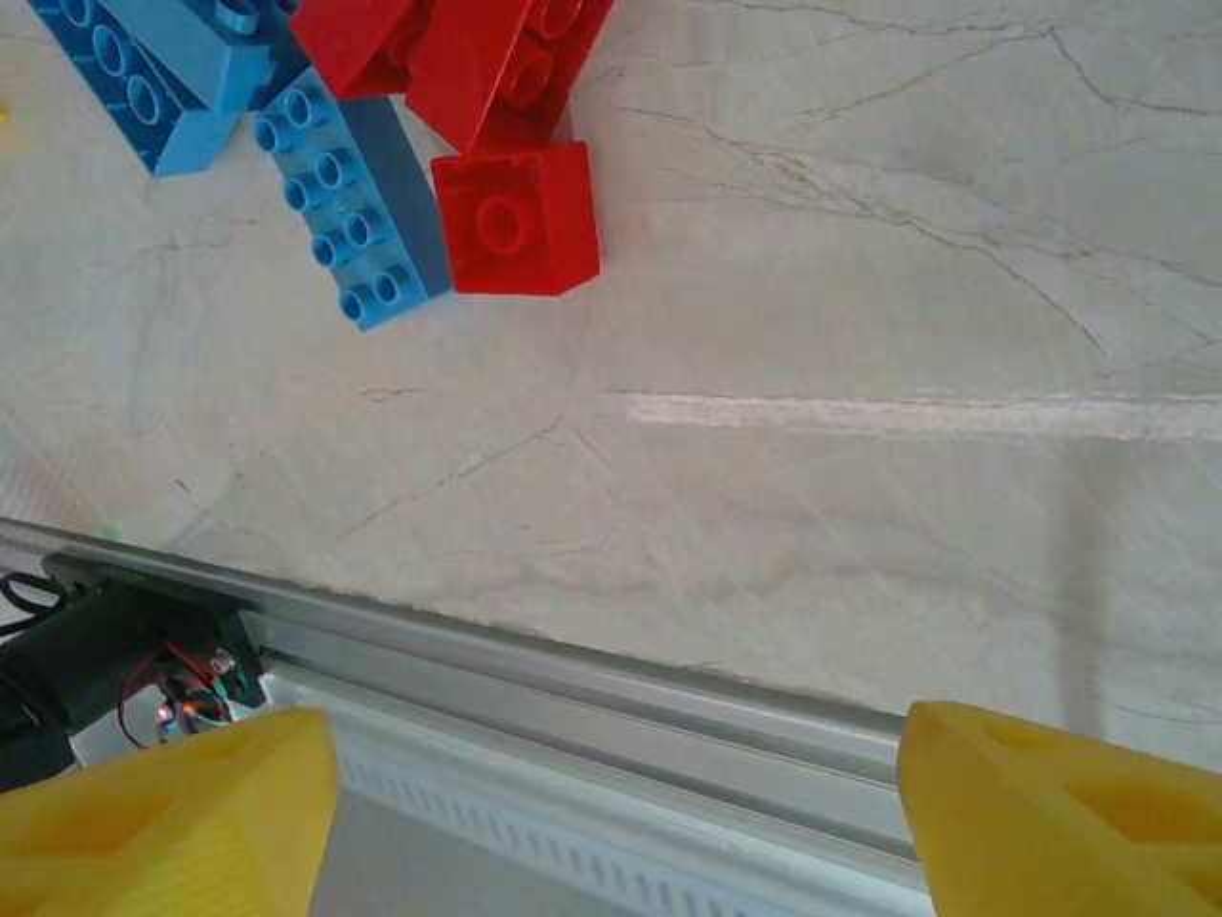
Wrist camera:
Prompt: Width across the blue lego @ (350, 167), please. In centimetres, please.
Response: Approximately 3.6 cm

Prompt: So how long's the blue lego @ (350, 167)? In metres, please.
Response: Approximately 0.063 m

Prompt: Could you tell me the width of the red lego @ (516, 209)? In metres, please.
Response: Approximately 0.036 m

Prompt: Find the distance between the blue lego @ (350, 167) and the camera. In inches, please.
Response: Approximately 7.5 in

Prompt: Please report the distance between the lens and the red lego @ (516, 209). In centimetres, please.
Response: Approximately 16.9 cm

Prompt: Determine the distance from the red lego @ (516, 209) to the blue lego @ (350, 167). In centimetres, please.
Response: Approximately 5.3 cm

